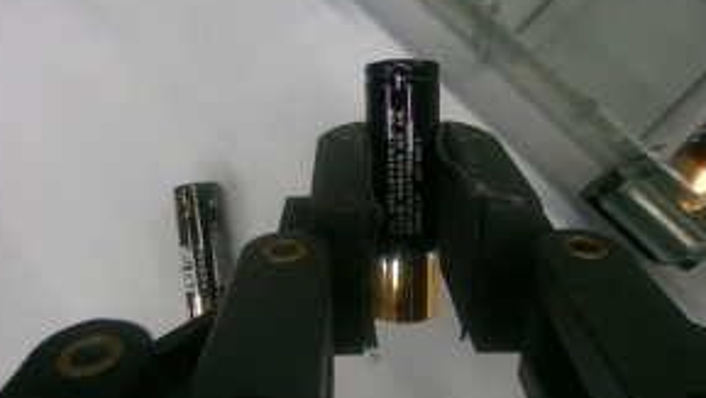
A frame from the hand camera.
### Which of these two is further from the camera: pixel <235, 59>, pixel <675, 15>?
pixel <235, 59>

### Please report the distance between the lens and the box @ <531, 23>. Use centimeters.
15.0 centimeters

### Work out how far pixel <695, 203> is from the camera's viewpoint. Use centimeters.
10.3 centimeters

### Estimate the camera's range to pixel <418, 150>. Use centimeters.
9.1 centimeters

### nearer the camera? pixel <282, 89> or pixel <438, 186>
pixel <438, 186>

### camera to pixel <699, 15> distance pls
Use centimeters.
14.1 centimeters

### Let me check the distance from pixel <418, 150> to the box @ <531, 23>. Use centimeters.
8.3 centimeters

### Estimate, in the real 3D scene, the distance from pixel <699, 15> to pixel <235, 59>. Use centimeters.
13.6 centimeters

